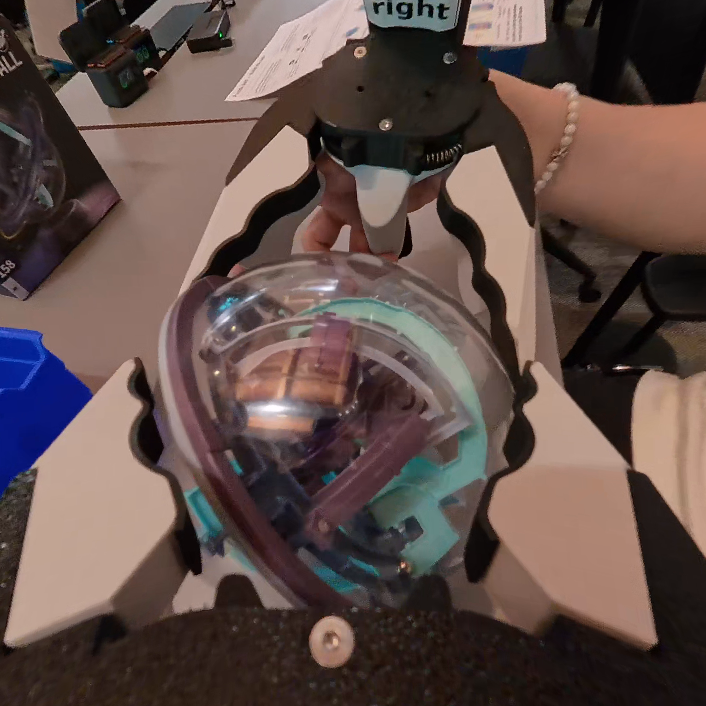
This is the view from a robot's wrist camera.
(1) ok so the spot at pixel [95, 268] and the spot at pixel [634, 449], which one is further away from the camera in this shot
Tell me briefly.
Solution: The spot at pixel [95, 268] is deeper.
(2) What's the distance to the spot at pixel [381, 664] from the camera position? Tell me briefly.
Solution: Approximately 44 mm.
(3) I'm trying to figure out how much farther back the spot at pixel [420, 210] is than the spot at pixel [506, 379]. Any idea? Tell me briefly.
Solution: Just about 251 mm.
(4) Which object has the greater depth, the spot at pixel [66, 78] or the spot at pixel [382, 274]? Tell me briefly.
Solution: The spot at pixel [66, 78].
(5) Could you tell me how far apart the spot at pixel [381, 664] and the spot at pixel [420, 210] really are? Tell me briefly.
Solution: About 390 mm apart.
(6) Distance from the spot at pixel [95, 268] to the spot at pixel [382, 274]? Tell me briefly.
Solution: Roughly 375 mm.
